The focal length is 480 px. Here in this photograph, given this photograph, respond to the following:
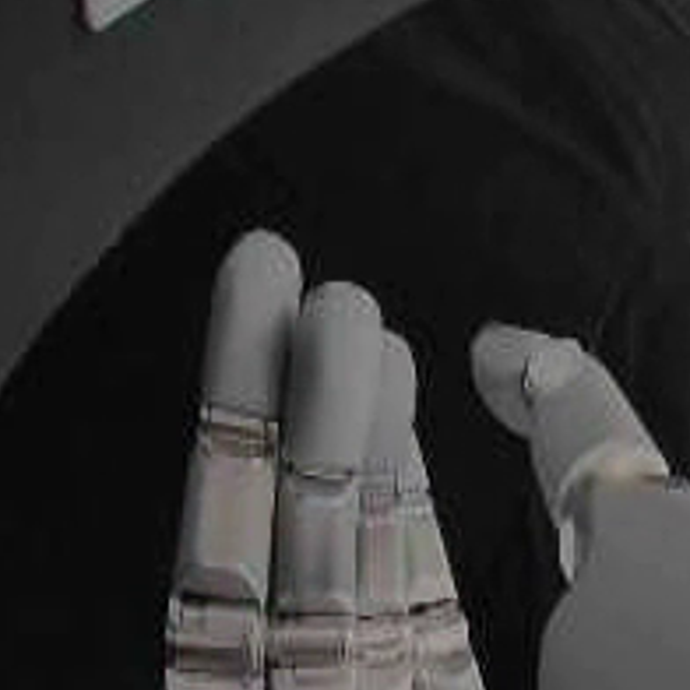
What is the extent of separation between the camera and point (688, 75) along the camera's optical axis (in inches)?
46.99

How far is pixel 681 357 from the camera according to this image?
31.75 inches

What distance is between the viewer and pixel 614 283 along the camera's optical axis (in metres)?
0.81

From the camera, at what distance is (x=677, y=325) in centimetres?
83.2

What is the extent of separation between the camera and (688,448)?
73.5 centimetres

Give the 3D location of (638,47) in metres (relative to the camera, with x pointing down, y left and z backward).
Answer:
(-0.736, -0.741, -1.133)

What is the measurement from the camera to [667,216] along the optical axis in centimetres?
92.9

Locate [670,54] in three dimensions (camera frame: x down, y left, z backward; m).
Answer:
(-0.796, -0.897, -1.194)

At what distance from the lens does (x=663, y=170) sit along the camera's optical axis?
0.98m

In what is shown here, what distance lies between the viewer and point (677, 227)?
0.93 metres

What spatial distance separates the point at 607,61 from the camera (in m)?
1.04

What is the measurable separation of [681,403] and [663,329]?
0.421 feet

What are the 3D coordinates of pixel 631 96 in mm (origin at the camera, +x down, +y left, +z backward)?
(-549, -656, -1033)
